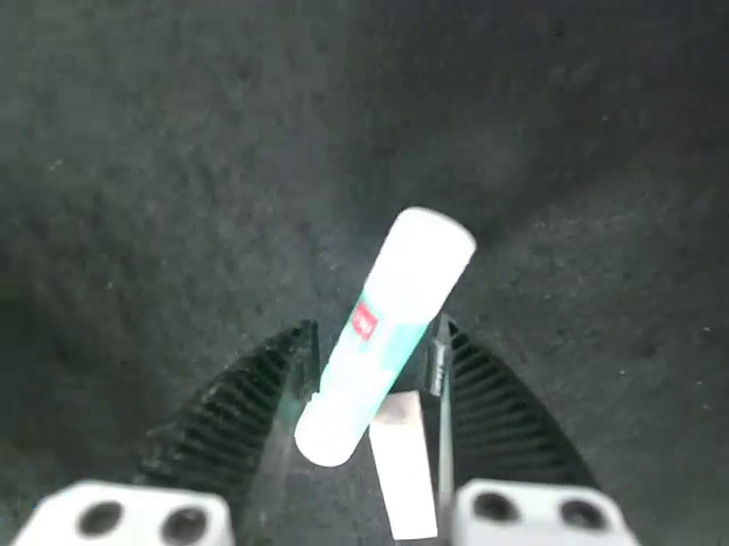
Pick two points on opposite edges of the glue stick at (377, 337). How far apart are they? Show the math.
Real span ≈ 1.9 cm
Endpoints: (348, 321), (409, 356)
Span in pixels = sqrt((409 - 348)^2 + (356 - 321)^2) = 70 px
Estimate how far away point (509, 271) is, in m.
0.14
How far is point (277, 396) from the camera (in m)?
0.10
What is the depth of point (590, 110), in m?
0.12
